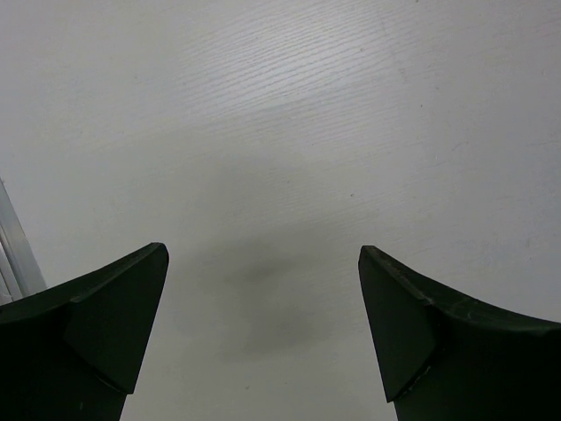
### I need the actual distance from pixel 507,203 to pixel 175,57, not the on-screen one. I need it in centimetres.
32.1 cm

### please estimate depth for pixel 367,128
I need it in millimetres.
304 mm

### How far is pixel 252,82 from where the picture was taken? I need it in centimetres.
29.6 cm

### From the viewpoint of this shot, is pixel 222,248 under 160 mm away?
no

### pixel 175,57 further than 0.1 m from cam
yes

